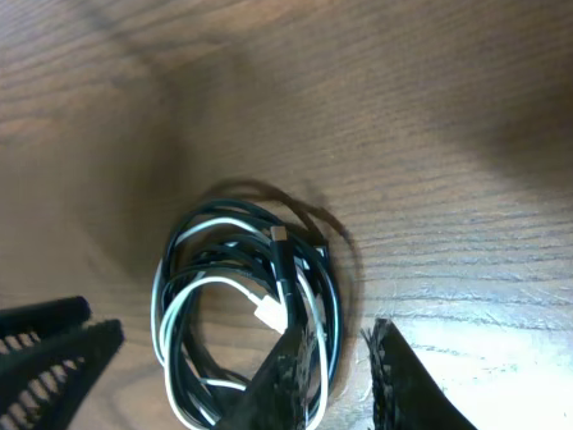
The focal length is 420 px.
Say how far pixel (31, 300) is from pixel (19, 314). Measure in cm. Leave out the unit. 19.1
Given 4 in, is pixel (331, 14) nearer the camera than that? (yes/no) No
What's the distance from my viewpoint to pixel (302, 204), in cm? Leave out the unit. 21.8
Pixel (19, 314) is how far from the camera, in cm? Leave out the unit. 21.1
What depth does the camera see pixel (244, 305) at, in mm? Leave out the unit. 243
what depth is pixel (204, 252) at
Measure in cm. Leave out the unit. 24.9
